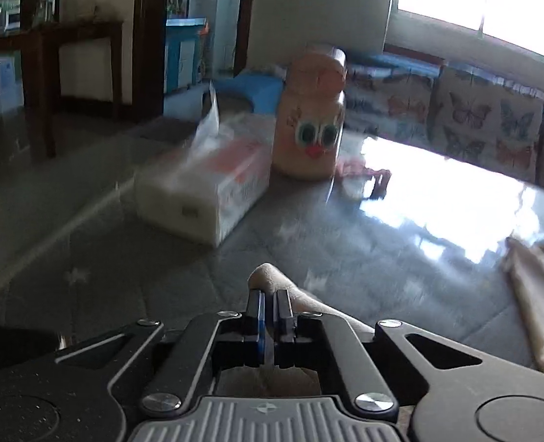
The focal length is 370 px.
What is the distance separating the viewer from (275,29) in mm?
1927

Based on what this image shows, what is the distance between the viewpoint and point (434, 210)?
42.7 cm

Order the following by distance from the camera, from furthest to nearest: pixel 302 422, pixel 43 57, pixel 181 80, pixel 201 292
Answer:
pixel 181 80 > pixel 43 57 > pixel 201 292 > pixel 302 422

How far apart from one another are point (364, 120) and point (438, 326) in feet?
4.92

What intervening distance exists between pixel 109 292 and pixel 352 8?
2025mm

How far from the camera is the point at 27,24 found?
2.30 meters

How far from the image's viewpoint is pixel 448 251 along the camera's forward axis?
353 mm

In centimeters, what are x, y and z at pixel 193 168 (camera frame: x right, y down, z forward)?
(-6.8, -4.5, 30.7)

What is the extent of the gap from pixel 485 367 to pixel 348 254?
0.881 ft

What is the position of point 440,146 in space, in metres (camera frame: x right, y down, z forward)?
(0.844, -0.369, 1.660)

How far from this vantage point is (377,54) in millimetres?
1838

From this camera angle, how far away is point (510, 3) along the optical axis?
1.92 metres

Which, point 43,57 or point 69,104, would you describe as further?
point 69,104

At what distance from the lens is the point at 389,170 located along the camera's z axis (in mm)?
453

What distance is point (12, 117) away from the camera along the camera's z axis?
8.551 feet

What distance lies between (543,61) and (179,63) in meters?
3.12

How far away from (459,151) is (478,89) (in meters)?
0.34

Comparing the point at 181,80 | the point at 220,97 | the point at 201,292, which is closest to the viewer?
the point at 201,292

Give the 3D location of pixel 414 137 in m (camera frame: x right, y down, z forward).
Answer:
(0.689, -0.397, 1.633)

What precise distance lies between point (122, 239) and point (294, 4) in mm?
1983

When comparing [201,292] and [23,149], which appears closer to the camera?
[201,292]

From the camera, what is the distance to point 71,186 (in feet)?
5.78
